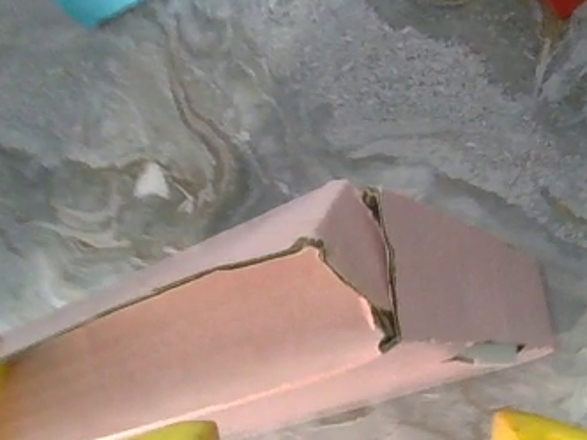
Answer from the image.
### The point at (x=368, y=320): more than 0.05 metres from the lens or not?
yes

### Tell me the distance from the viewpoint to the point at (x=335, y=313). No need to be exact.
The point at (x=335, y=313) sits about 0.12 metres away.

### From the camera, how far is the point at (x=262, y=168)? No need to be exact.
Maybe 0.31 metres.

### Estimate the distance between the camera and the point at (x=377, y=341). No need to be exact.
The camera is 0.12 metres from the point at (x=377, y=341).

